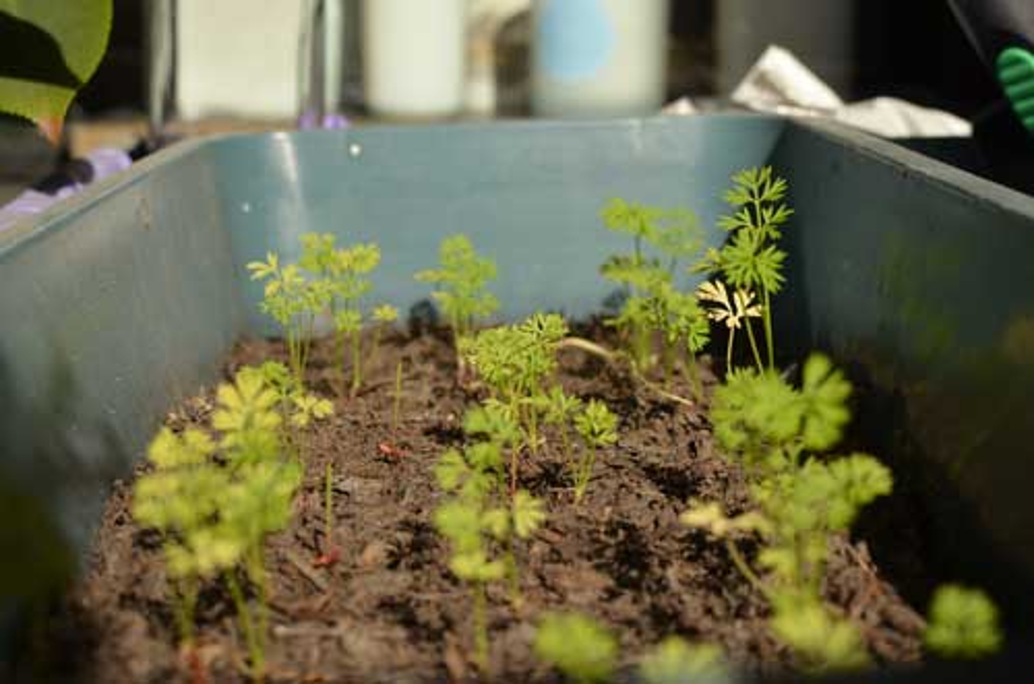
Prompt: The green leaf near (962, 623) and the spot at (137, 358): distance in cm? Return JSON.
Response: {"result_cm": 25.6}

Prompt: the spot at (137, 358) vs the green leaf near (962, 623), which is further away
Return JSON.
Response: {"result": "spot at (137, 358)"}

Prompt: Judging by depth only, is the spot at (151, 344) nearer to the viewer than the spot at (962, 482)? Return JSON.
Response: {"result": false}

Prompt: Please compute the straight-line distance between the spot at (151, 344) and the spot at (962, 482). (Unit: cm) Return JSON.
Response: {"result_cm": 23.6}

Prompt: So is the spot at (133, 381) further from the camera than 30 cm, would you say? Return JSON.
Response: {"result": true}

